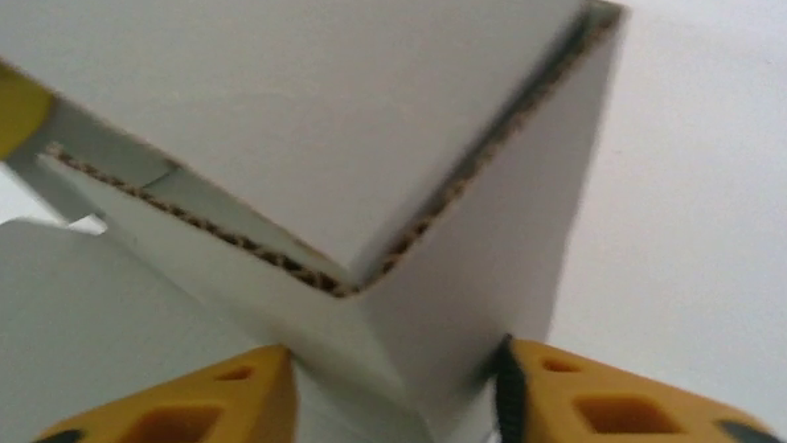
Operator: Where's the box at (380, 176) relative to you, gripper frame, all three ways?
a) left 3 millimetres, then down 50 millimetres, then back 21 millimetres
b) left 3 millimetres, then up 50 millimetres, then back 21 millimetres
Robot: b)
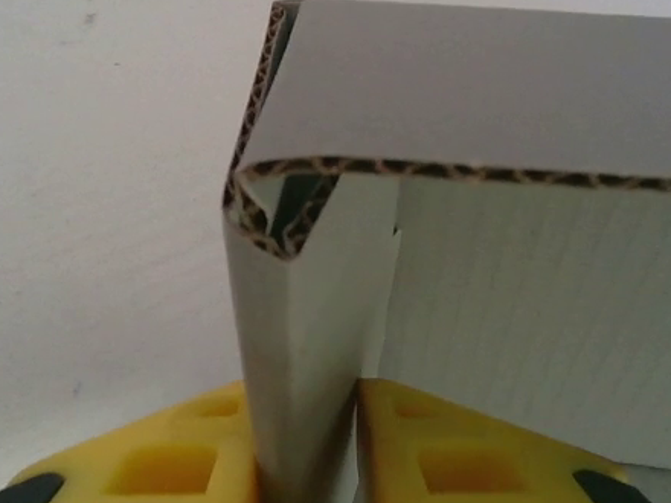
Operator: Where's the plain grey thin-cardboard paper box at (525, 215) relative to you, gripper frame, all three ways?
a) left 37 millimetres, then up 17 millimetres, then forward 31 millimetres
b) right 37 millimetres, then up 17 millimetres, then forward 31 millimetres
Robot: b)
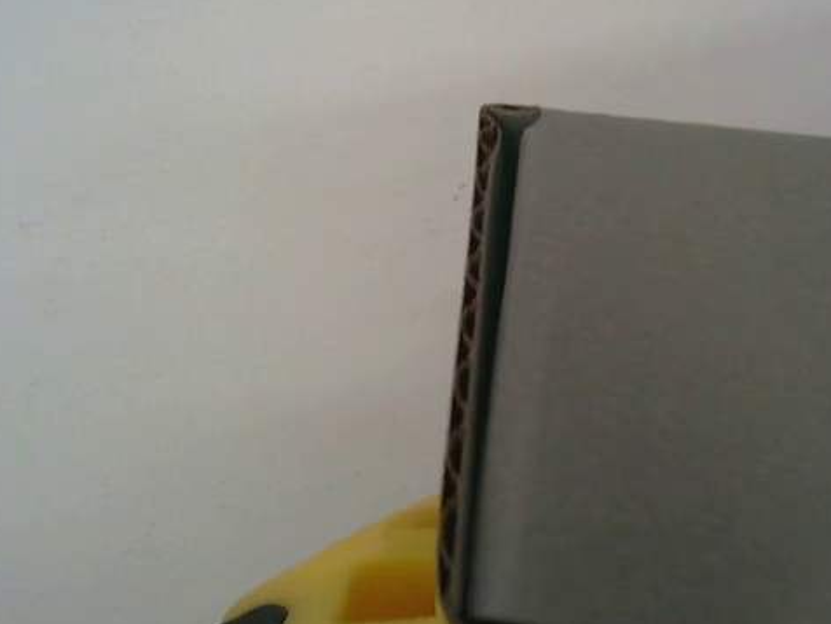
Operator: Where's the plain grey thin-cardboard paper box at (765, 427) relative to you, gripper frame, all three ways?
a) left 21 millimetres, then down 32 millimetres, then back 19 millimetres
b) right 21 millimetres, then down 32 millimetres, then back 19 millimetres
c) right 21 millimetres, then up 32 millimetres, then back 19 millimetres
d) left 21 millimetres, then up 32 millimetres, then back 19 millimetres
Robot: c)
